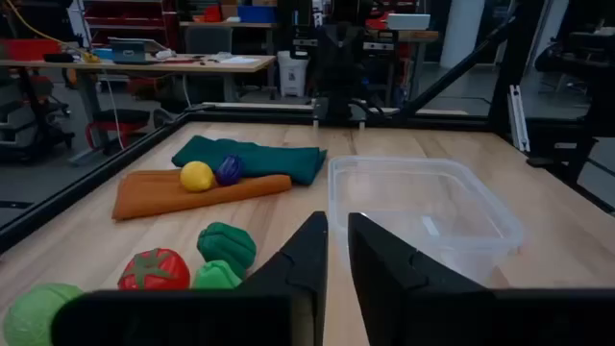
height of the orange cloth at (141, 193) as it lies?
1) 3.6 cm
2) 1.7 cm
2
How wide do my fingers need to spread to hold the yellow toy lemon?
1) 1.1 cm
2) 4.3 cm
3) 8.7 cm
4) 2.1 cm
2
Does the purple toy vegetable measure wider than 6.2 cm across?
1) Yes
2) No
2
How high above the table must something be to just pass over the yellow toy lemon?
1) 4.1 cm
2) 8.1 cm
1
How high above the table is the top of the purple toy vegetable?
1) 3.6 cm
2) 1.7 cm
1
